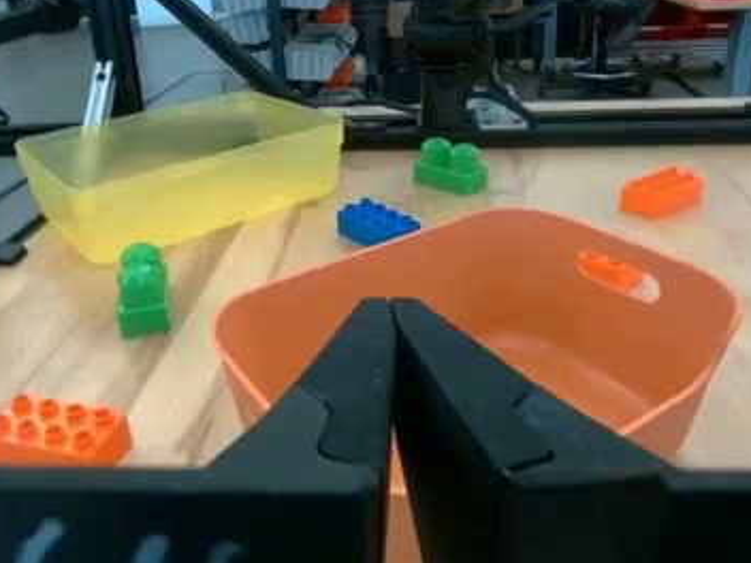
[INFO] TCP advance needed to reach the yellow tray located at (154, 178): 0.40m.
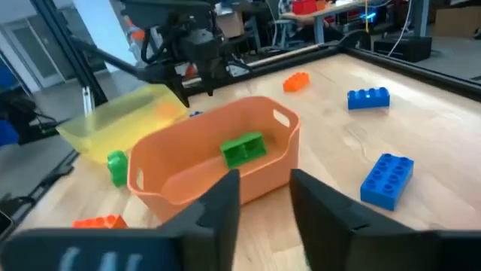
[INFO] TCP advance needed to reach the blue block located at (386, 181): 0.12m.
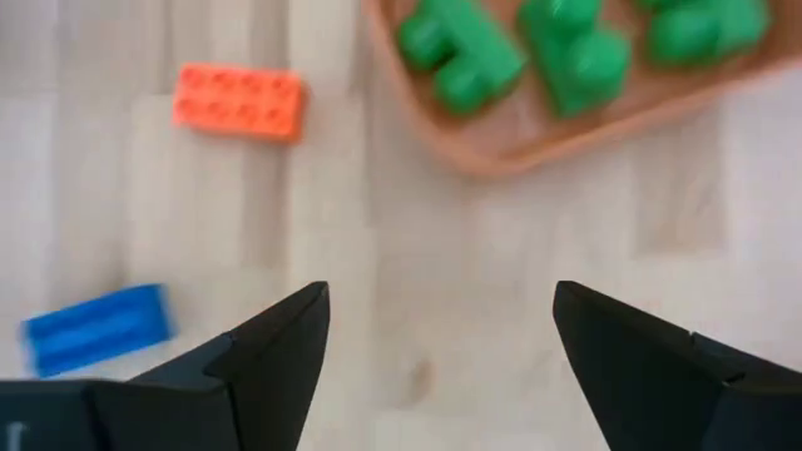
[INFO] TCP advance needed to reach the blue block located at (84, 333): 0.08m.
